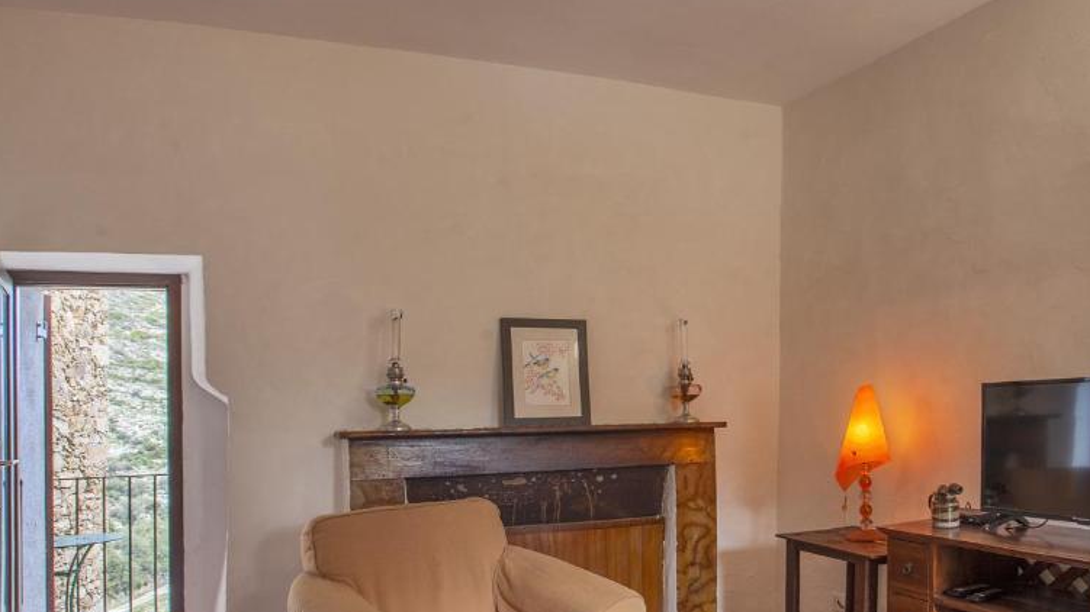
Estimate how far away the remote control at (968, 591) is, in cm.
246.9
